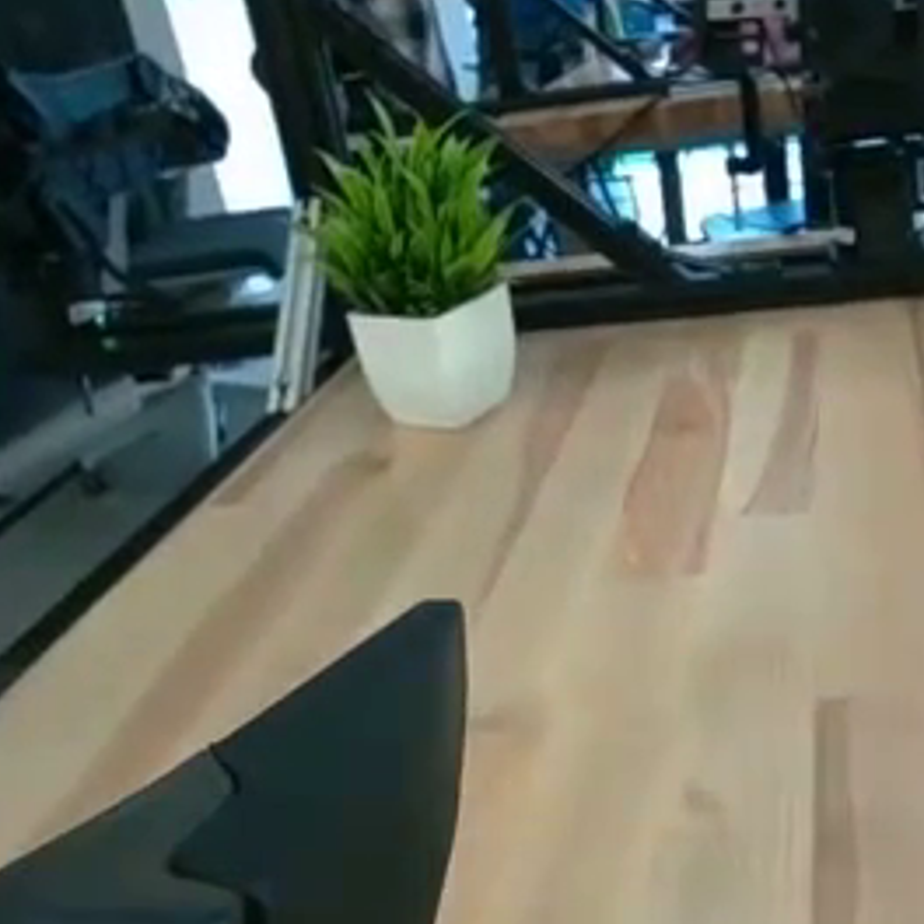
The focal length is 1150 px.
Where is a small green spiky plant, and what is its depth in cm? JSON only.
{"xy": [407, 229], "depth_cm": 59.7}
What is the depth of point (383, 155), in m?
0.61
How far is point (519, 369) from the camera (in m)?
0.71
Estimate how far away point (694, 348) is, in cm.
70.3
